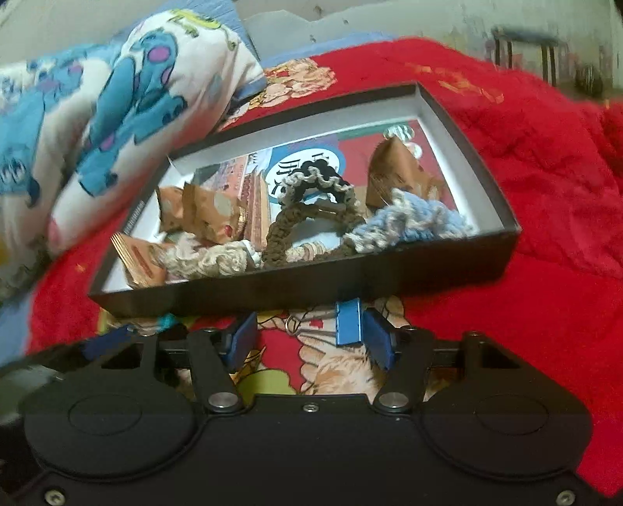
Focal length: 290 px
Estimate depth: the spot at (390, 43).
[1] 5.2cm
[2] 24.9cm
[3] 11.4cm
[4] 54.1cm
4
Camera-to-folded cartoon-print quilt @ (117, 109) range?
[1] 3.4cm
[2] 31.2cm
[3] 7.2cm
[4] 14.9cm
2
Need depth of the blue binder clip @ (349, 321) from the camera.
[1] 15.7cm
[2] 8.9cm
1
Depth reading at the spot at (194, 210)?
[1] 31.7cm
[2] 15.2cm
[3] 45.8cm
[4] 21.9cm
4
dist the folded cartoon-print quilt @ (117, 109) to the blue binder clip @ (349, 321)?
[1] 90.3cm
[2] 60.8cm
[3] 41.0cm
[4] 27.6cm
3
